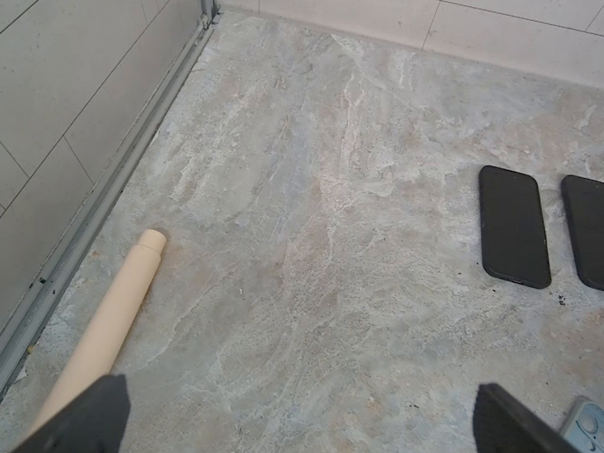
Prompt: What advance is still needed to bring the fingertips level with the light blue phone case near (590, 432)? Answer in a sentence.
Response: The forward offset of the light blue phone case near (590, 432) from the gripper's fingertips along the gripper's axis is 5.8 inches.

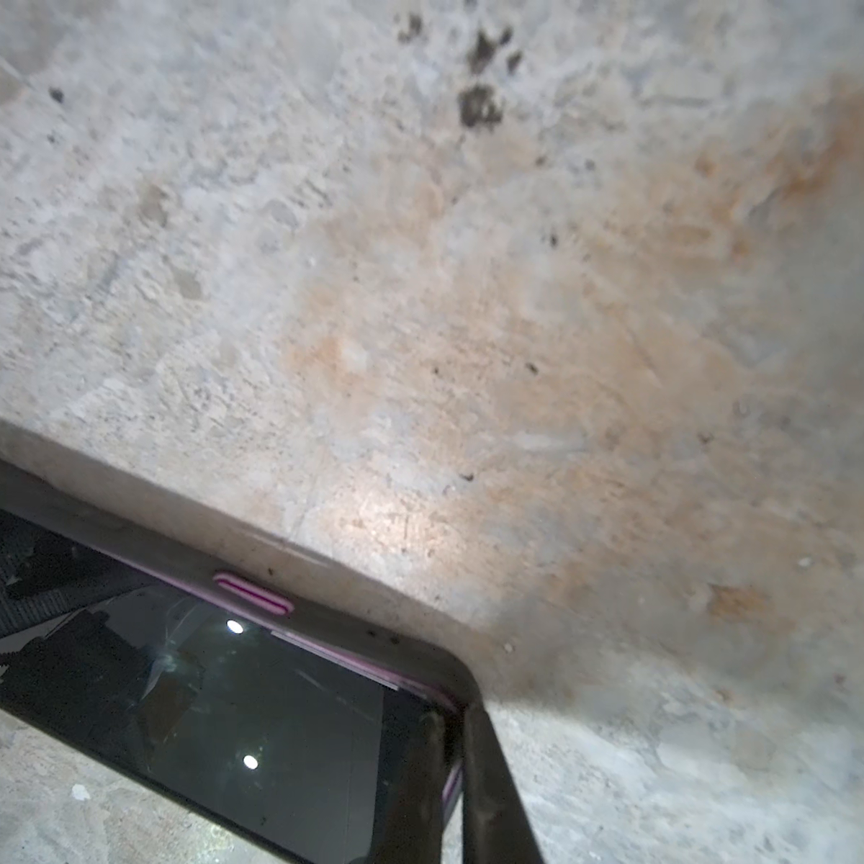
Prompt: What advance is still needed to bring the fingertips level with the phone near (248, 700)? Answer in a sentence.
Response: The forward offset of the phone near (248, 700) from the gripper's fingertips along the gripper's axis is 0.5 inches.

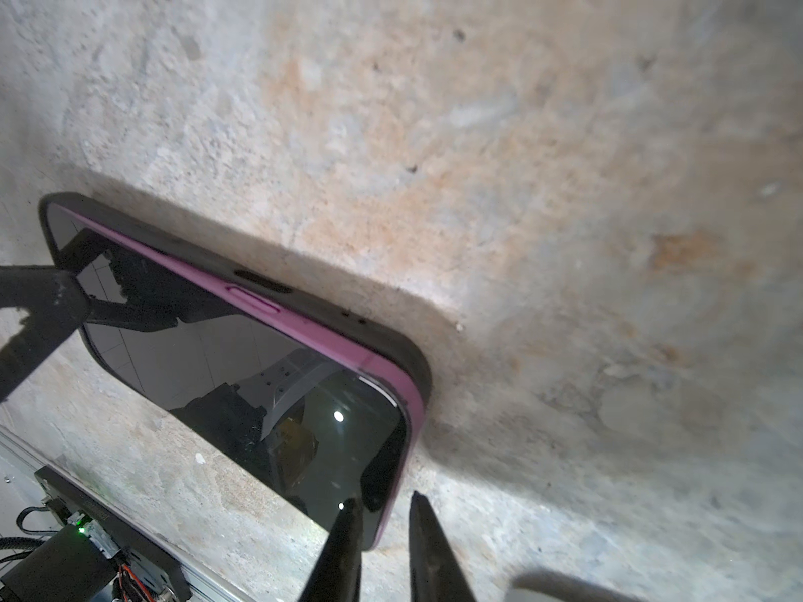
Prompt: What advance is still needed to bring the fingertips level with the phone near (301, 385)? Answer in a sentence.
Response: The forward offset of the phone near (301, 385) from the gripper's fingertips along the gripper's axis is 0.7 inches.

